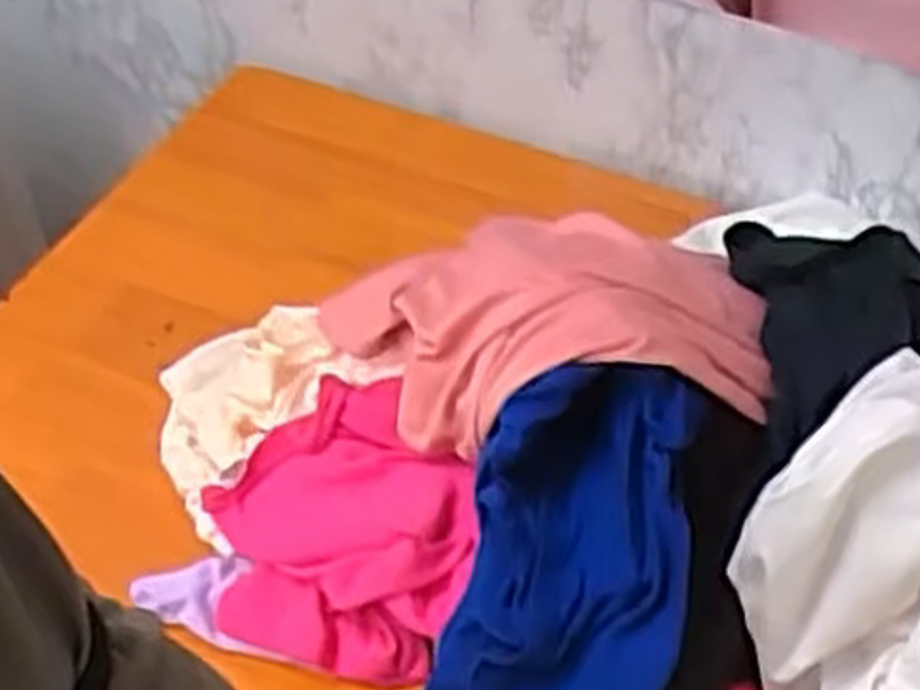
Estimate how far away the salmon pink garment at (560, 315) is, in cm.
83.7
